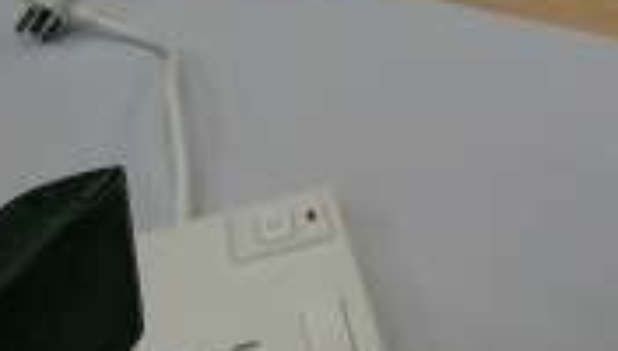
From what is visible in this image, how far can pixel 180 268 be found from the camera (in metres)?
0.284

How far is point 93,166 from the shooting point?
1.277ft

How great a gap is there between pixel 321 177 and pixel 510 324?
119mm

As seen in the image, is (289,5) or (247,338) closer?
(247,338)

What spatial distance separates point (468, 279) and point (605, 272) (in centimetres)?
5.1

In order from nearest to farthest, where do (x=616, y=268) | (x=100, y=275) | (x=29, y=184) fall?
(x=100, y=275) → (x=616, y=268) → (x=29, y=184)

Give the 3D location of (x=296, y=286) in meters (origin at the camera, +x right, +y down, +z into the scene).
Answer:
(-0.003, 0.038, 0.264)

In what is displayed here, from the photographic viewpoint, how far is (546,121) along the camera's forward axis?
350 millimetres

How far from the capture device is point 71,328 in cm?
8.4

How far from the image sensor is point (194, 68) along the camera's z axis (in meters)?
0.451

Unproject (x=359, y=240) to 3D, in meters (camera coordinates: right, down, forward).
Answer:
(0.022, 0.026, 0.311)

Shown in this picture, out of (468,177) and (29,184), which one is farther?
(29,184)

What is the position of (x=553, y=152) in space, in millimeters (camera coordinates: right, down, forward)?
(110, -10, 331)

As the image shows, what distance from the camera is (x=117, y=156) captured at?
0.393 metres

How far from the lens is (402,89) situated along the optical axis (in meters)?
0.394

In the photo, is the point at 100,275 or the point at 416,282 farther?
the point at 416,282

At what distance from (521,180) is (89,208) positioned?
261mm

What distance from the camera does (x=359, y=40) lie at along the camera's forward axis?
0.442 metres

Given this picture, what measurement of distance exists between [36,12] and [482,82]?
288mm

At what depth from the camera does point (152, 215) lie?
35.0cm

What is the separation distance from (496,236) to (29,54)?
334 millimetres

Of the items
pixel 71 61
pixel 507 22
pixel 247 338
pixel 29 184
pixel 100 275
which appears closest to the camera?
pixel 100 275

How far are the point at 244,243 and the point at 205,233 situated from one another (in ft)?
0.063
